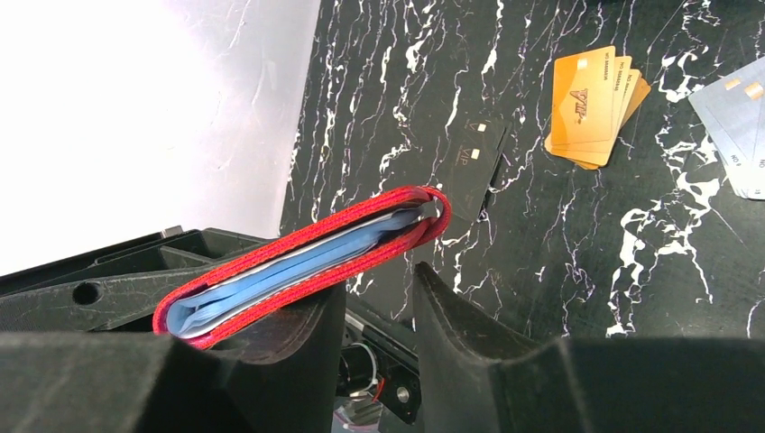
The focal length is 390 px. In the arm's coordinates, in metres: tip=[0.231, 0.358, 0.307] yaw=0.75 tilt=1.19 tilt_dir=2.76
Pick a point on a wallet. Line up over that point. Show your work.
Wallet: at (311, 259)
Where the gripper would land: (378, 270)
Gap right in the image ≈ 0.022 m, ignoring height (the point only appears left of the landing spot because of the viewpoint)
Gap up in the image ≈ 0.003 m
Image right, in the arm's axes = (cos(yaw), sin(yaw)) = (cos(0.75), sin(0.75)) = (0.732, 0.682)
Image up, in the arm's axes = (-sin(yaw), cos(yaw)) = (-0.682, 0.732)
Move = gap right * image right + gap up * image up = 0.022 * (0.732, 0.682) + 0.003 * (-0.682, 0.732) = (0.014, 0.017) m
Goal = tip + move = (0.231, 0.358) + (0.014, 0.017) = (0.245, 0.375) m
Distance to move = sqrt(0.014^2 + 0.017^2) = 0.022 m
Lined up already (within 0.02 m)? 0.022 >= 0.02, so no
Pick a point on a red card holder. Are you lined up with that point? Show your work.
Red card holder: at (407, 196)
Where the gripper would land: (378, 270)
Gap right in the image ≈ 0.040 m
Gap up in the image ≈ 0.020 m
Image right, in the arm's axes = (cos(yaw), sin(yaw)) = (cos(0.75), sin(0.75)) = (0.732, 0.682)
Image up, in the arm's axes = (-sin(yaw), cos(yaw)) = (-0.682, 0.732)
Move = gap right * image right + gap up * image up = 0.040 * (0.732, 0.682) + 0.020 * (-0.682, 0.732) = (0.016, 0.042) m
Goal = tip + move = (0.231, 0.358) + (0.016, 0.042) = (0.247, 0.400) m
Distance to move = sqrt(0.016^2 + 0.042^2) = 0.045 m
Lined up (within 0.02 m)? 0.045 >= 0.02, so no
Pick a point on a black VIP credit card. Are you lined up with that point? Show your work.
Black VIP credit card: at (465, 171)
Where the gripper would land: (378, 270)
Gap right in the image ≈ -0.146 m, ignoring height (the point only appears right of the landing spot because of the viewpoint)
Gap up in the image ≈ 0.114 m
Image right, in the arm's axes = (cos(yaw), sin(yaw)) = (cos(0.75), sin(0.75)) = (0.732, 0.682)
Image up, in the arm's axes = (-sin(yaw), cos(yaw)) = (-0.682, 0.732)
Move = gap right * image right + gap up * image up = -0.146 * (0.732, 0.682) + 0.114 * (-0.682, 0.732) = (-0.185, -0.016) m
Goal = tip + move = (0.231, 0.358) + (-0.185, -0.016) = (0.046, 0.342) m
Distance to move = sqrt((-0.185)^2 + (-0.016)^2) = 0.186 m
Lined up (within 0.02 m)? 0.186 >= 0.02, so no
